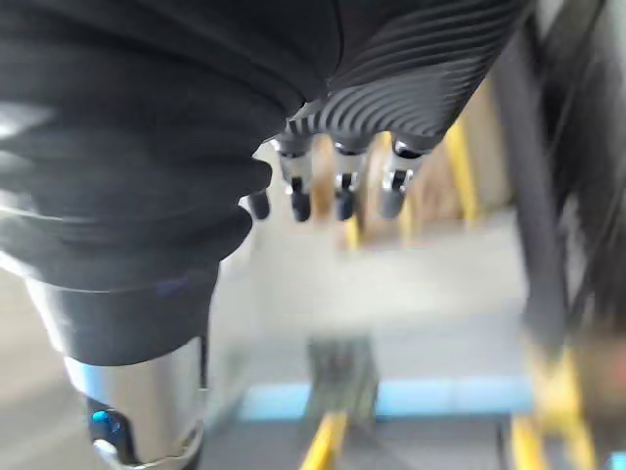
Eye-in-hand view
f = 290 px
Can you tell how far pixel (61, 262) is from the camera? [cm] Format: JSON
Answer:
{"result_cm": 6.3}
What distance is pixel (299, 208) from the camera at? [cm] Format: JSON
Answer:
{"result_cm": 22.7}
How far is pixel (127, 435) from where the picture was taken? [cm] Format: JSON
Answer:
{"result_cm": 9.8}
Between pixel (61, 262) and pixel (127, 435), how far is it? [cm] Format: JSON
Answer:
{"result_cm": 6.8}
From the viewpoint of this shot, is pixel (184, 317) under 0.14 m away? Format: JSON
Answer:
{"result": true}
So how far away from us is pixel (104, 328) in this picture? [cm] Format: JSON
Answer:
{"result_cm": 7.8}
